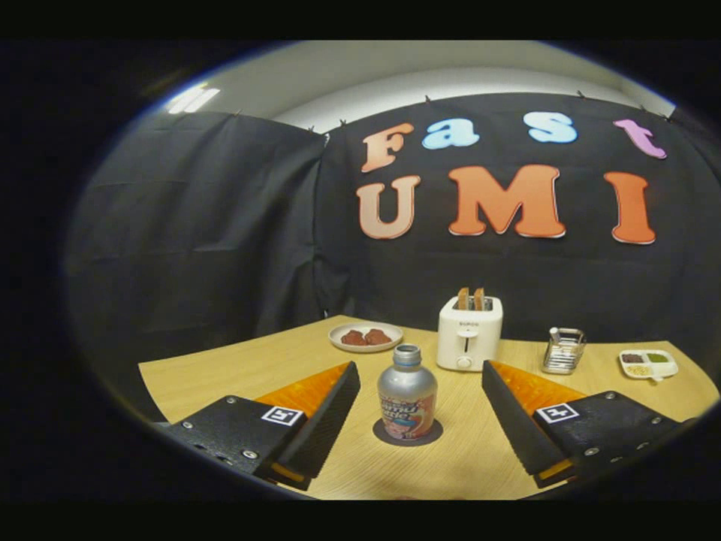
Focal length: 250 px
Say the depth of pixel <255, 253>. 94.1 cm.
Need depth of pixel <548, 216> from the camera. 53.3 cm.
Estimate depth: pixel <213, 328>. 79.4 cm.
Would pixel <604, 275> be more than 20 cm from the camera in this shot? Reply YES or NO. YES.
